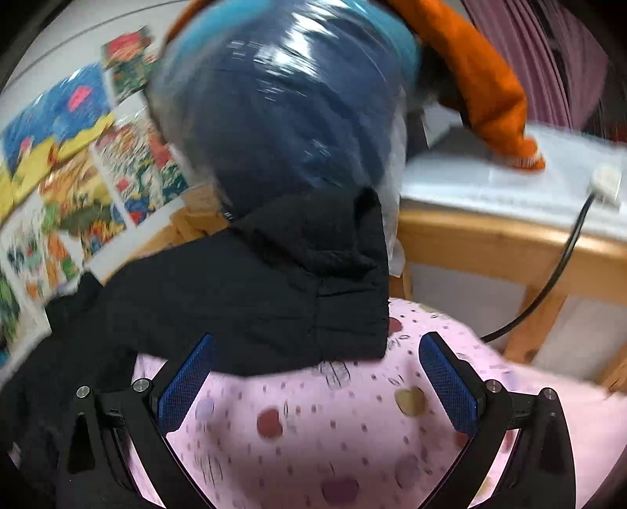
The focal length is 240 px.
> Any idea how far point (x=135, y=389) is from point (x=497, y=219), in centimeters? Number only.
27.9
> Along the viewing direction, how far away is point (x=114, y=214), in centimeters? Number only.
59.2
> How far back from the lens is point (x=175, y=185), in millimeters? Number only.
731
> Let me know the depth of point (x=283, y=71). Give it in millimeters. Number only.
113
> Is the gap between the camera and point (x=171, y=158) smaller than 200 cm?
yes
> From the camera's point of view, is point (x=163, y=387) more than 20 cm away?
no
